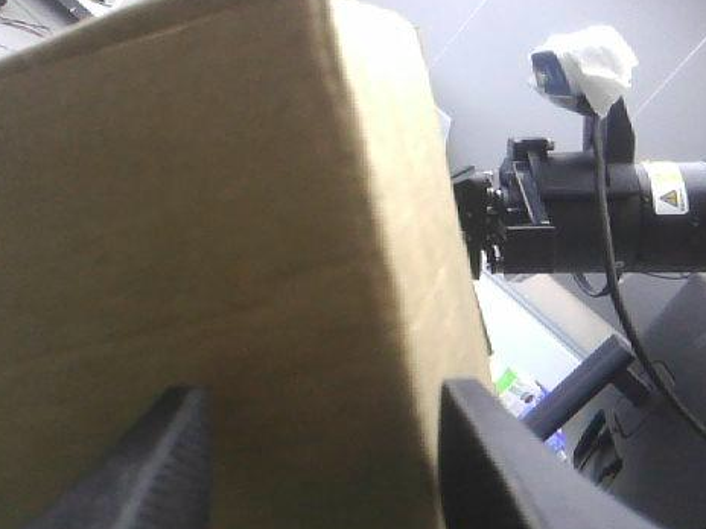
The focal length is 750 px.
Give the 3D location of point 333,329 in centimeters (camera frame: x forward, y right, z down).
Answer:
(11.5, -0.3, 1.0)

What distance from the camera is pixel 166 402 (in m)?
0.108

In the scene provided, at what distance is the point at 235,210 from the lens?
11.2 cm

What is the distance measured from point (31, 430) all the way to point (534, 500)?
0.088 metres

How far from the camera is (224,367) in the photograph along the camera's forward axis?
0.391 ft

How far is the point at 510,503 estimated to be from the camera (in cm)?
8.5

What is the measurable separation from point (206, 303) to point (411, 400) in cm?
3.5

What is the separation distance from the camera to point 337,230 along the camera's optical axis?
0.111 metres

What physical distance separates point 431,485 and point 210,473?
35 mm

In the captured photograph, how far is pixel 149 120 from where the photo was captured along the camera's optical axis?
0.111 metres

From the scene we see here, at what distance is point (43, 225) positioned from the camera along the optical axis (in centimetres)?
11.9

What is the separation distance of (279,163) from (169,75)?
0.068 ft

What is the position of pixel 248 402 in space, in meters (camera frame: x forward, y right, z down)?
(0.120, -0.017, 0.022)

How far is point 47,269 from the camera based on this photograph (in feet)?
0.395

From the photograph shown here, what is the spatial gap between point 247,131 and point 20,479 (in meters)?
0.075

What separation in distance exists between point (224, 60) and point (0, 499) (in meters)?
0.088

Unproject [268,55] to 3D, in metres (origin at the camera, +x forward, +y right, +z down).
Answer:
(0.105, -0.012, -0.030)

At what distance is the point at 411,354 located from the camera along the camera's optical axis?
0.380 feet
